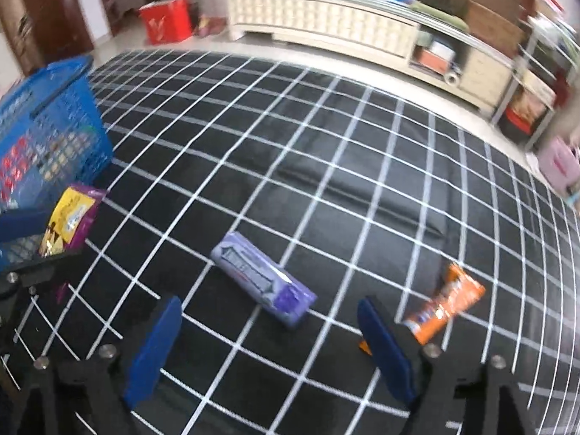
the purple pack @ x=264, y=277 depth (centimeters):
17.4
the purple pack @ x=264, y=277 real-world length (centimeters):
7.9
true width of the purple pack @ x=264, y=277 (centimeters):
2.8
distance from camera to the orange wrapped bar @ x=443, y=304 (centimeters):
15.1
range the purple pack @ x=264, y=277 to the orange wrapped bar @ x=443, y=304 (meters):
0.132
